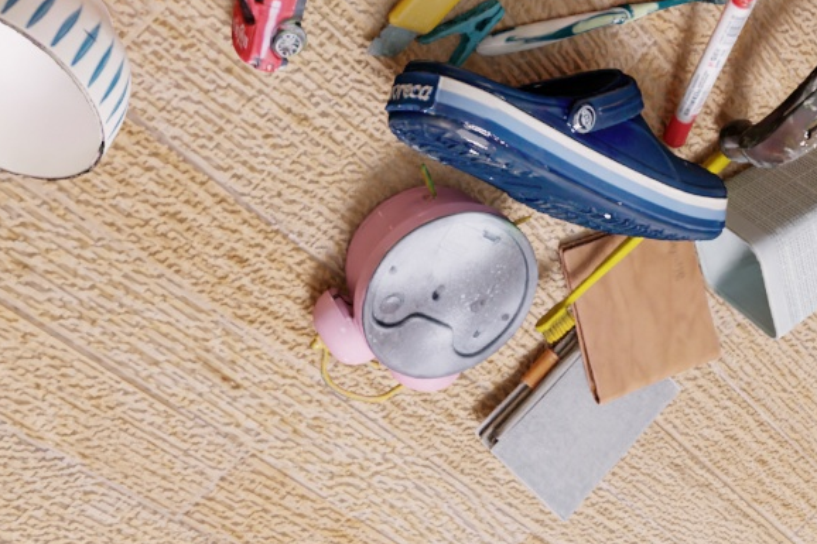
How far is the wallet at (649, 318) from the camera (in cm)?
90.5
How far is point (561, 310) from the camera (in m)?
0.88
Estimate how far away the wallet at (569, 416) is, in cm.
92.9
